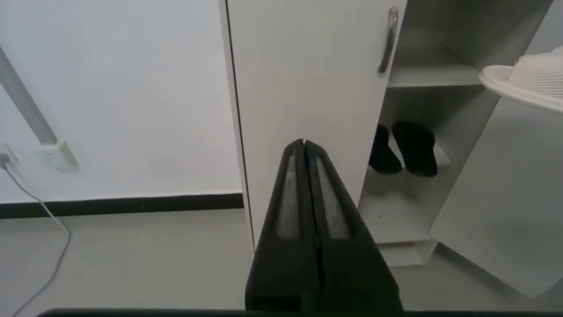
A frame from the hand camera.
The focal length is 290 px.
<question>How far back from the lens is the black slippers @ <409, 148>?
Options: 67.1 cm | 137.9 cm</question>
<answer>67.1 cm</answer>
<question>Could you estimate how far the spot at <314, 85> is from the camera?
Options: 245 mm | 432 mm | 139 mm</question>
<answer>432 mm</answer>
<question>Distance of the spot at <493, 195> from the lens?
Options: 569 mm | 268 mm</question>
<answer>569 mm</answer>
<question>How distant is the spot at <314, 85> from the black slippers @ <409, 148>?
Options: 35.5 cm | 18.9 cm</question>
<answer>35.5 cm</answer>
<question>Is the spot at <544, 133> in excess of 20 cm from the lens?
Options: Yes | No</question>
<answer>Yes</answer>
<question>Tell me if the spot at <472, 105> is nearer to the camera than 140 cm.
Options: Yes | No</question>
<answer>Yes</answer>
